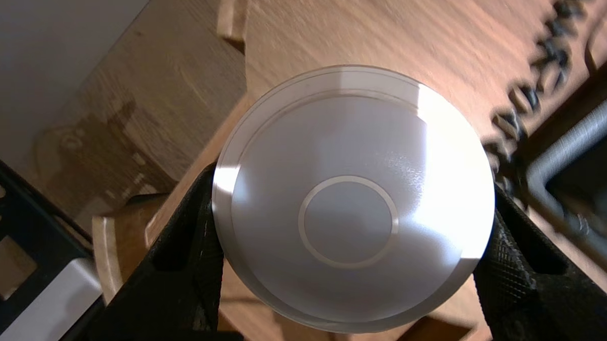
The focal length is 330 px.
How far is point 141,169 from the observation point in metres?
0.954

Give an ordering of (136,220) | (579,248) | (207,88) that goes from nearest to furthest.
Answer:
(579,248) → (136,220) → (207,88)

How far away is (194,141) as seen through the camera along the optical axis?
0.924 meters

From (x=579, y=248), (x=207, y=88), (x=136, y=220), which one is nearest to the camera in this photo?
(x=579, y=248)

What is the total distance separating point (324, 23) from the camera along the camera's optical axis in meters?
0.222

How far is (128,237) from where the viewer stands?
28.6cm

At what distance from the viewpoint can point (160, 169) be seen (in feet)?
3.086

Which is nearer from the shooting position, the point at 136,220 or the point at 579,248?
the point at 579,248

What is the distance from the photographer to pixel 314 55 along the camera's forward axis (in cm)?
22.8

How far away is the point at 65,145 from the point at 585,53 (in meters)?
1.241

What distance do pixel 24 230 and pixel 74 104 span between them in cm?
77.6

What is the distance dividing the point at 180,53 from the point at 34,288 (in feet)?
2.409

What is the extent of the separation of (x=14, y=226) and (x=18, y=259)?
0.133 feet

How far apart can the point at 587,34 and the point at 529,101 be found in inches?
1.85

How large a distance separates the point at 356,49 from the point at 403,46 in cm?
3.1

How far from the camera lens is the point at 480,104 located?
21.2 cm

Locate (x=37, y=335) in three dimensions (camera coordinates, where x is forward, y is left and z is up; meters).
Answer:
(0.378, 0.314, -0.194)

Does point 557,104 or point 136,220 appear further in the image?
point 136,220

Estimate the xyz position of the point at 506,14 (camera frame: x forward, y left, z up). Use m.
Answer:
(0.201, -0.126, 0.097)

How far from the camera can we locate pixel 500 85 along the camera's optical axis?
0.682 feet

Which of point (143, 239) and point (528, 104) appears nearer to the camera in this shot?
point (528, 104)

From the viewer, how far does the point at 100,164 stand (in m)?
0.990

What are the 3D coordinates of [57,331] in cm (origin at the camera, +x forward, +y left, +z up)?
(37.5, 28.8, -18.8)
